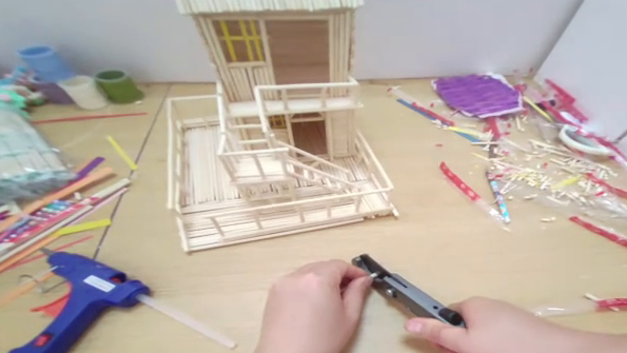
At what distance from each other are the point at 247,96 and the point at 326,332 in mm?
313

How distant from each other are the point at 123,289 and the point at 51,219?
0.521ft

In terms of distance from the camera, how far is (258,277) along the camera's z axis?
32.2 cm

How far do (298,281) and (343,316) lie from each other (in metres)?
0.049

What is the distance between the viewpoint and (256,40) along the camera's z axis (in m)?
0.367

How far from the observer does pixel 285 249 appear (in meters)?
0.353

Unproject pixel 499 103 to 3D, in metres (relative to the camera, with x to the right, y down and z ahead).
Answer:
(0.307, -0.157, 0.566)

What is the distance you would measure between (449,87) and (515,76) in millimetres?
127

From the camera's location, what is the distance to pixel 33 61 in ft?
1.844

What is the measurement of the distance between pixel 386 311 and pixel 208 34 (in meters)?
0.360

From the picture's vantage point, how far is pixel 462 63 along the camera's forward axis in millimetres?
679

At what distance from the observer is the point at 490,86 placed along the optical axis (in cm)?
61.6

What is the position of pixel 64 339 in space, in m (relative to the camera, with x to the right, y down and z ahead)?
(-0.203, 0.175, 0.266)

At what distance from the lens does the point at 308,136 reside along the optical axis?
20.16 inches

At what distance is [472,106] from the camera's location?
0.566 m

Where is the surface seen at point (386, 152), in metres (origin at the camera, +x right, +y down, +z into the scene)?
(0.104, -0.042, 0.482)

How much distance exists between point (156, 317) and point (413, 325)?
9.03 inches

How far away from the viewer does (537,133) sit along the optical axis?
51.6 centimetres
